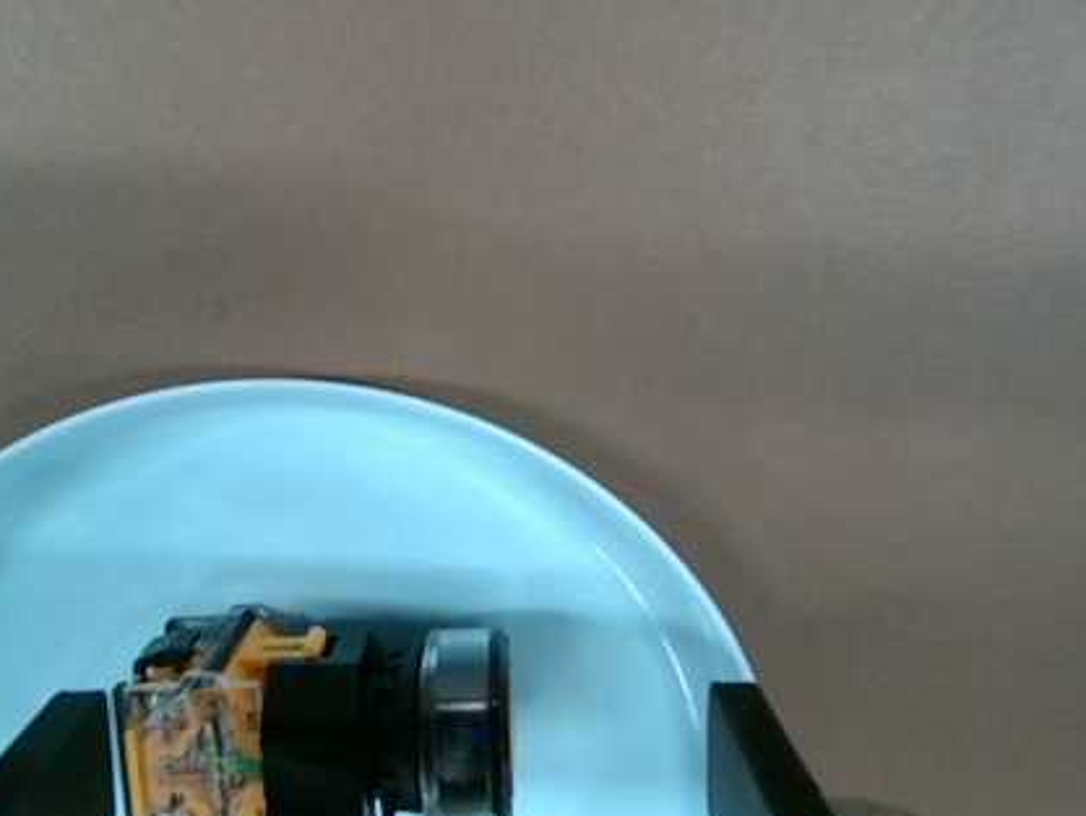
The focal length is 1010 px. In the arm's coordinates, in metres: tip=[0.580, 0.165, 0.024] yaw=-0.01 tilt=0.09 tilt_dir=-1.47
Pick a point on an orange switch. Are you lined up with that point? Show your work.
Orange switch: pixel (319, 746)
Spot straight below the gripper: (419, 668)
Offset right in the picture ≈ -0.017 m
Offset up in the picture ≈ -0.009 m
Picture right, in the arm's axes = (cos(yaw), sin(yaw)) = (cos(-0.01), sin(-0.01)) = (1.000, -0.010)
Picture up, in the arm's axes = (-sin(yaw), cos(yaw)) = (0.010, 1.000)
Move = offset right · picture right + offset up · picture up = -0.017 · (1.000, -0.010) + (-0.009) · (0.010, 1.000) = (-0.017, -0.009) m
New position = tip + move = (0.580, 0.165) + (-0.017, -0.009) = (0.563, 0.156) m
Distance to move = √((-0.017)² + (-0.009)²) = 0.019 m
Lined up (within 0.02 m)? 0.019 < 0.02, so yes
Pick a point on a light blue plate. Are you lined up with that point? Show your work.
Light blue plate: pixel (27, 551)
Spot straight below the gripper: (419, 668)
Offset right in the picture ≈ -0.077 m
Offset up in the picture ≈ 0.014 m
Picture right, in the arm's axes = (cos(yaw), sin(yaw)) = (cos(-0.01), sin(-0.01)) = (1.000, -0.010)
Picture up, in the arm's axes = (-sin(yaw), cos(yaw)) = (0.010, 1.000)
Move = offset right · picture right + offset up · picture up = -0.077 · (1.000, -0.010) + 0.014 · (0.010, 1.000) = (-0.077, 0.015) m
New position = tip + move = (0.580, 0.165) + (-0.077, 0.015) = (0.503, 0.180) m
Distance to move = √((-0.077)² + 0.015²) = 0.078 m
Lined up (within 0.02 m)? 0.078 ≥ 0.02, so no
